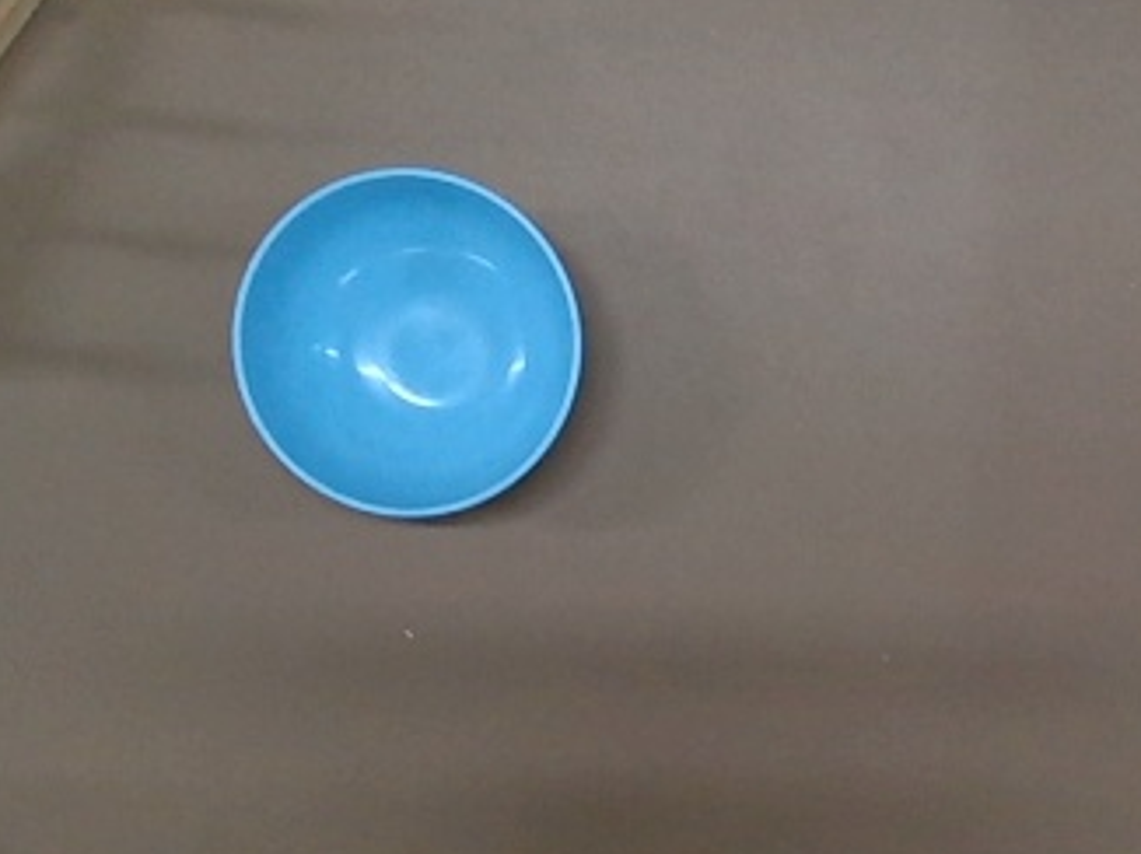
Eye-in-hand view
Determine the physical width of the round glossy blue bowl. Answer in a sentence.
The estimated width of the round glossy blue bowl is 133 mm.
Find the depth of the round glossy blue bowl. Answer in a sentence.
From the lens, the round glossy blue bowl is about 561 mm away.
